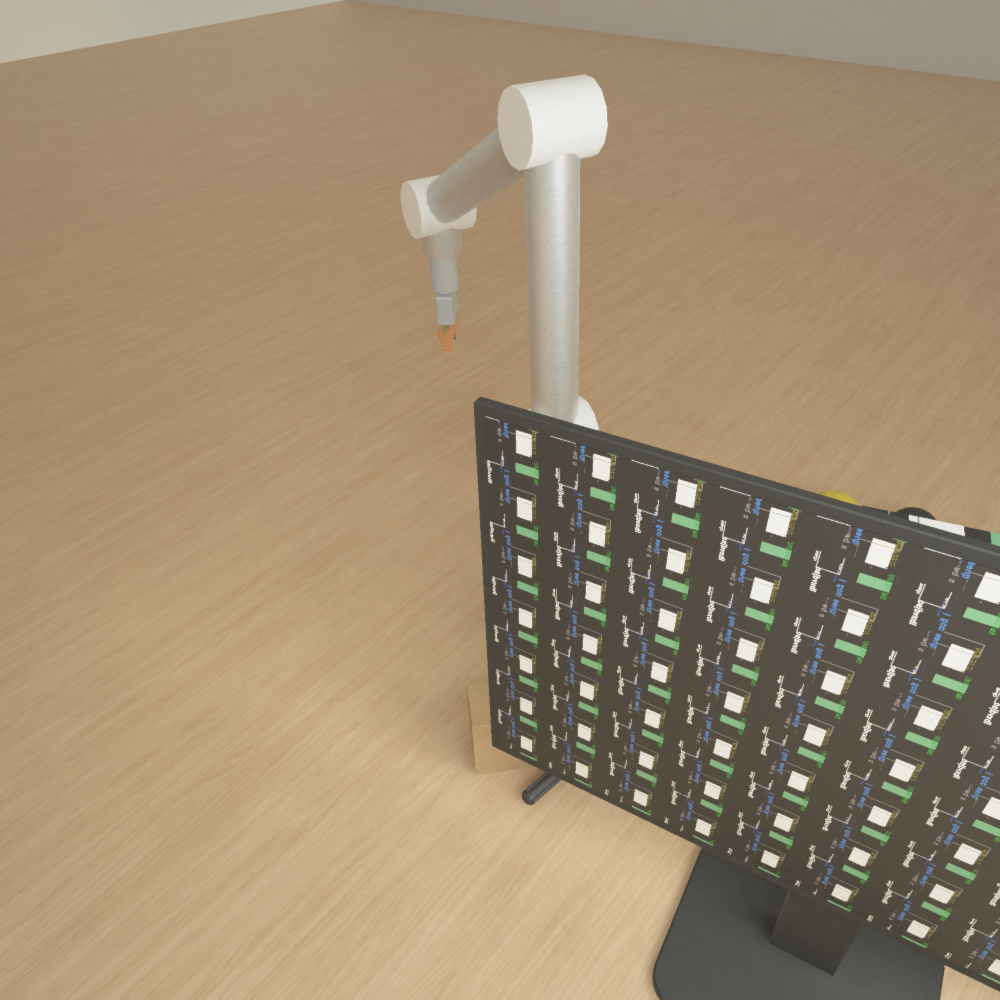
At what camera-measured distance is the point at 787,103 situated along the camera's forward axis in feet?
9.700

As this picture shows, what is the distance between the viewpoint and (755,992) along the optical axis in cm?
70.3

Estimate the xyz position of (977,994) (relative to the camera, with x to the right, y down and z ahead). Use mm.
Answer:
(409, 424, 706)

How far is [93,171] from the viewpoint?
2.548m

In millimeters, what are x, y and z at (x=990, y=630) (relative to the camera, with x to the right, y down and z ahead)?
(257, 68, 433)

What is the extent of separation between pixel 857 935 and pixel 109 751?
783 millimetres

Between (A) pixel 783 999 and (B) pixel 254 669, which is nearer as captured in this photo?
(A) pixel 783 999

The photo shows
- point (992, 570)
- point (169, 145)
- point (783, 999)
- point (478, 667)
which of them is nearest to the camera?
point (992, 570)

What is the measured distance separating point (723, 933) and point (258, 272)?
1.681 metres

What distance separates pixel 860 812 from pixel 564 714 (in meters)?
0.227

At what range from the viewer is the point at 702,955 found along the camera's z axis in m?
0.727

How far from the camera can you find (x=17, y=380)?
1562 mm

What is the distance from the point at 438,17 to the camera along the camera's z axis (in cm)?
452.0

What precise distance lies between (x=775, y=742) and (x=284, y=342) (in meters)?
1.341

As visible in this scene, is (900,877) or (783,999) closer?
(900,877)

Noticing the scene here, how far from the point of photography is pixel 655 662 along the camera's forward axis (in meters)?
0.582

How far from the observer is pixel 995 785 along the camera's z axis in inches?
19.27

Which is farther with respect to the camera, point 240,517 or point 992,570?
point 240,517

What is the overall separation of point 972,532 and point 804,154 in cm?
210.4

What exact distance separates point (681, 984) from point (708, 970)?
0.090 ft

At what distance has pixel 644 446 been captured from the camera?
0.486 m

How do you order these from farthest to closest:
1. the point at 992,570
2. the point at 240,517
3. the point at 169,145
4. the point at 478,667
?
the point at 169,145, the point at 240,517, the point at 478,667, the point at 992,570

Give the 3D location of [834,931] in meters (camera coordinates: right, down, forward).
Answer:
(0.273, 0.352, 0.673)
